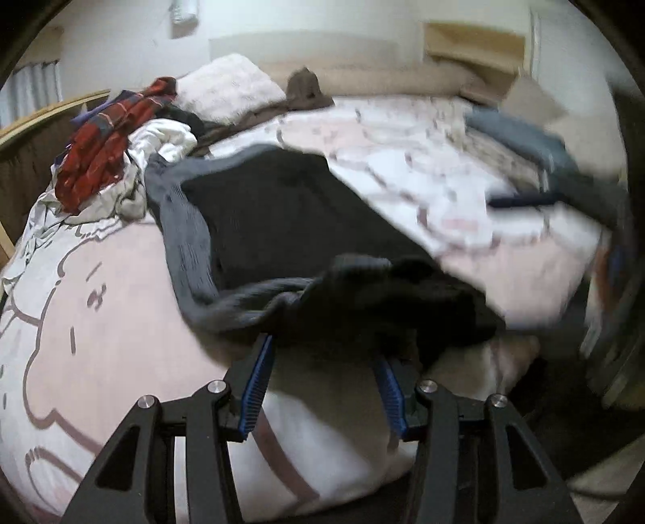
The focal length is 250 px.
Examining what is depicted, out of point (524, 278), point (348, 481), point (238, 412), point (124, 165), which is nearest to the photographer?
point (238, 412)

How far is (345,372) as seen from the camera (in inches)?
5.93

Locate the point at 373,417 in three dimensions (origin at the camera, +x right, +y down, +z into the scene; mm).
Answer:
(33, 87, 130)

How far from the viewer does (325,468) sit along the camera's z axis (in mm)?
107

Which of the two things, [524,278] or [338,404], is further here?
[524,278]

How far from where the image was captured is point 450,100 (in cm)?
104.9

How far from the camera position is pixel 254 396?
0.078 m

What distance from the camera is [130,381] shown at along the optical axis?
0.129 metres

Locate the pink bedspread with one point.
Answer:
(100, 282)

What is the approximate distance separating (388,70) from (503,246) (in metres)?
1.295

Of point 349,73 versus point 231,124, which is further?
point 349,73

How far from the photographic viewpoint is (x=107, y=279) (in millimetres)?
202

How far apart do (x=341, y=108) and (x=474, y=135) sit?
0.515 m

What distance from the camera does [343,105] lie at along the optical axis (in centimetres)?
78.6

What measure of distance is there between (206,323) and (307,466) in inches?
4.38

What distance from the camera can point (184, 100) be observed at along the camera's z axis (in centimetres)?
59.7

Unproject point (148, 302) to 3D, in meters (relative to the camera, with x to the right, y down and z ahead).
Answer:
(-0.155, 0.026, 0.184)

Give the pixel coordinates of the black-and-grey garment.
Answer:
(281, 210)

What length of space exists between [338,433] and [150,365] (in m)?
0.140
